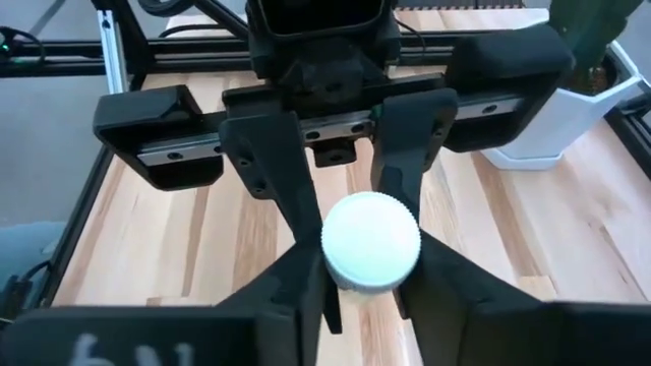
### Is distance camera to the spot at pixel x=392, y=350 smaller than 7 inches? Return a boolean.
false

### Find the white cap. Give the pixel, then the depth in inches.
x=341, y=253, 3.3 inches

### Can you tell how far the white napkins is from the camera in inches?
I can't spot any white napkins.

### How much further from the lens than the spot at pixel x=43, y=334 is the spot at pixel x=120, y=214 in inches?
13.8 inches

